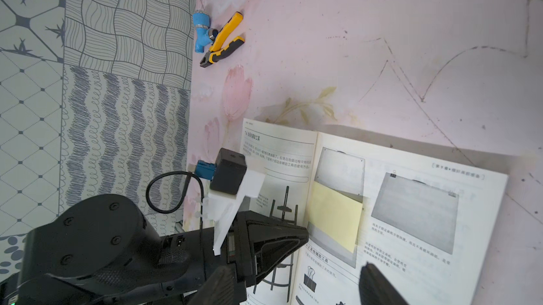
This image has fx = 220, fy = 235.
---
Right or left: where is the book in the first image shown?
Right

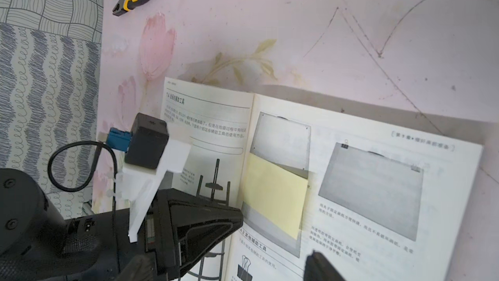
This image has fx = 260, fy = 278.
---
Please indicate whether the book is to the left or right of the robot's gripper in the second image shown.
Right

